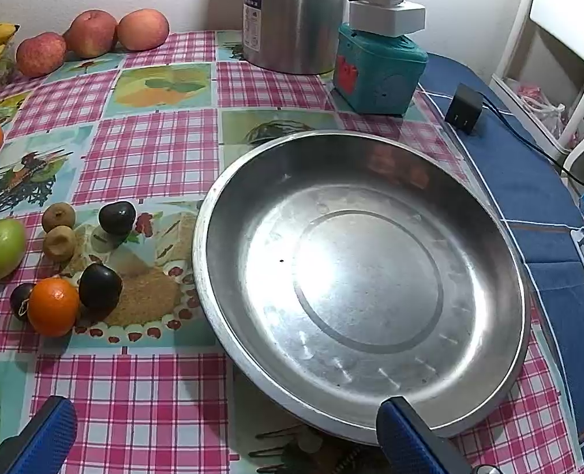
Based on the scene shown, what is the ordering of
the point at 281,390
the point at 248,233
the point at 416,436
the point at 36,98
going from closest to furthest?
the point at 416,436 → the point at 281,390 → the point at 248,233 → the point at 36,98

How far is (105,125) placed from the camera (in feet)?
1.026

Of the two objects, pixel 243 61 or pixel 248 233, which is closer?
pixel 248 233

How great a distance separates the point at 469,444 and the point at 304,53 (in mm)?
418

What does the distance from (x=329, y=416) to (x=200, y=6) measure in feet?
1.836

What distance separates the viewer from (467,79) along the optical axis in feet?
1.714

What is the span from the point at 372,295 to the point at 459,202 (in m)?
0.118

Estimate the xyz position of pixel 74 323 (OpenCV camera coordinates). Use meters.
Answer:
(-0.127, 0.048, 0.175)

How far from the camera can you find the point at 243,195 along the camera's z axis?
24.3cm

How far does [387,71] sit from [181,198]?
0.238 m

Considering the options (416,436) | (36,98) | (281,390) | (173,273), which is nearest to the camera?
(416,436)

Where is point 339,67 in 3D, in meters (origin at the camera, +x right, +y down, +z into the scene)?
(0.060, -0.191, 0.366)

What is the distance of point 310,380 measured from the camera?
7.46 inches

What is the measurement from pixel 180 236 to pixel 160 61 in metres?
0.300

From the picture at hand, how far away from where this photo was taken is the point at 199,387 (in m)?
0.179

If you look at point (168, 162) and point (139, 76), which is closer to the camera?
point (168, 162)

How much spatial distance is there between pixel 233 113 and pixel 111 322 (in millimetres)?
234

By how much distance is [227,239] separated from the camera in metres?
0.223

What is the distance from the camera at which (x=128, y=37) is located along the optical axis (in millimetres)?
406

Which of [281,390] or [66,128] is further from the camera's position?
[66,128]

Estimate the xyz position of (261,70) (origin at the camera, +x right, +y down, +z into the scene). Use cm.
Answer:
(-2.9, -20.7, 40.3)

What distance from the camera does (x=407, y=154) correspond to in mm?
286

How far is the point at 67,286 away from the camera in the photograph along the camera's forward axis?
17.4 cm
